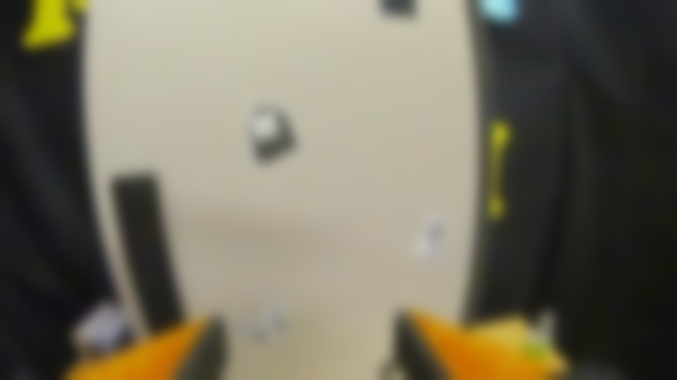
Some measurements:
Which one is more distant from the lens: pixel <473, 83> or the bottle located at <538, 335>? The bottle located at <538, 335>.
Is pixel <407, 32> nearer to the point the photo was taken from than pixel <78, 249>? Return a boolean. True
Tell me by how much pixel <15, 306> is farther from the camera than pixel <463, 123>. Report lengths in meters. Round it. About 0.33 meters.
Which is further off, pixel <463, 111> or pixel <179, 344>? Pixel <463, 111>.
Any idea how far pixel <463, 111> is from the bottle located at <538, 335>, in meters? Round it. About 0.57 meters.
